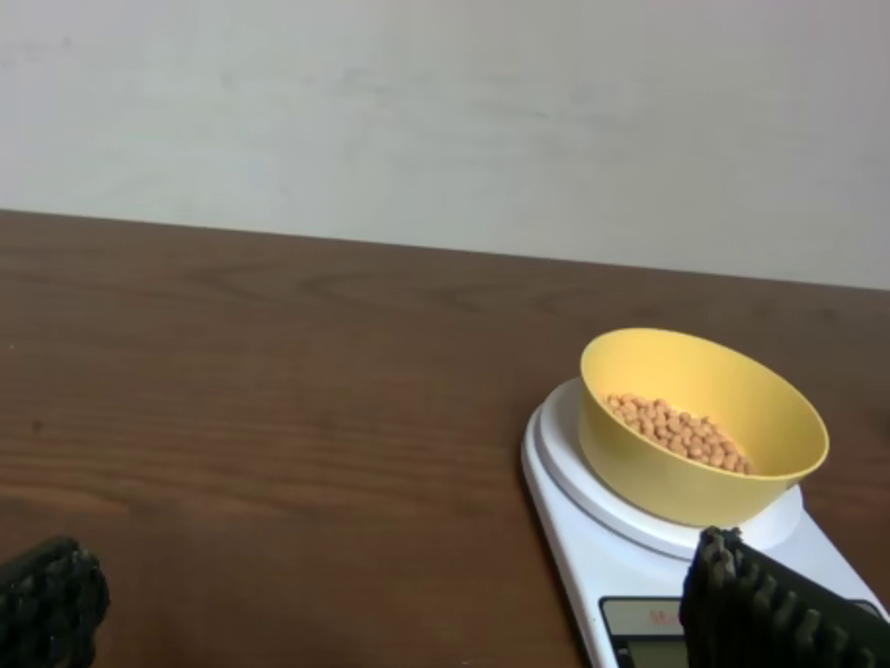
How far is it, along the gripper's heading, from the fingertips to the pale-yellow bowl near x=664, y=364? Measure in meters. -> 0.25 m.
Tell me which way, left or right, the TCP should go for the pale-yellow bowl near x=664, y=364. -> Right.
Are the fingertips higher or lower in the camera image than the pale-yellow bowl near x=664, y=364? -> Lower.
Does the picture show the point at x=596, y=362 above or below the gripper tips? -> Above.
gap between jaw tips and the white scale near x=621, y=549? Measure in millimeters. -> 235 mm.
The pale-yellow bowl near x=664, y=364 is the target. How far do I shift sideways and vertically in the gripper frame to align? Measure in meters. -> 0.15 m right, 0.09 m down.
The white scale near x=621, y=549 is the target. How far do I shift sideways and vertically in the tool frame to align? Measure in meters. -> 0.10 m right, 0.14 m down.
